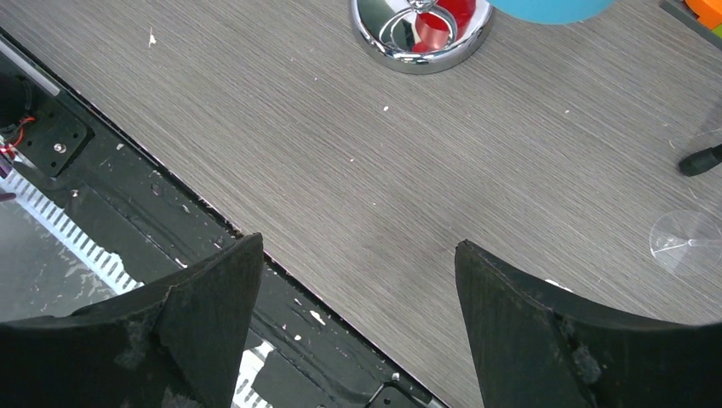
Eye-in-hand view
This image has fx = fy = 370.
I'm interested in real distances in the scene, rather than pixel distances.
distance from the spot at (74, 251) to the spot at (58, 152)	11.1 cm.
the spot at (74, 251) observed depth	39.8 cm.
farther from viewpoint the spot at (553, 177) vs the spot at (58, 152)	The spot at (58, 152).
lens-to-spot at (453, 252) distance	35.3 cm.
